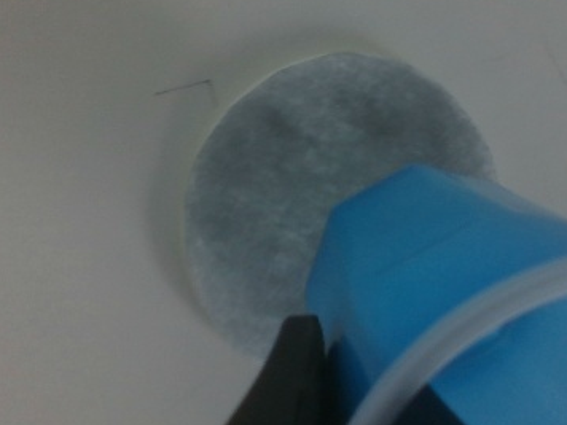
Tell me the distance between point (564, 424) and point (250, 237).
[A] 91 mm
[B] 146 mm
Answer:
A
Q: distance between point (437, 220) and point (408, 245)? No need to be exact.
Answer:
15 mm
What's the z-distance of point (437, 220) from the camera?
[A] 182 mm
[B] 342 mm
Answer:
A
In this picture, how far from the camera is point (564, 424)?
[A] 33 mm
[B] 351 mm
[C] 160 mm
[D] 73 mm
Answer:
C
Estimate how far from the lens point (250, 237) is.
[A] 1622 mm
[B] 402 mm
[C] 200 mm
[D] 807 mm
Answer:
C
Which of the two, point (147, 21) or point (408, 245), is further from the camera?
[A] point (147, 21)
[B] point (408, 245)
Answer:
A
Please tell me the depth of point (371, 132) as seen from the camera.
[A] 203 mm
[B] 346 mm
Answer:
A
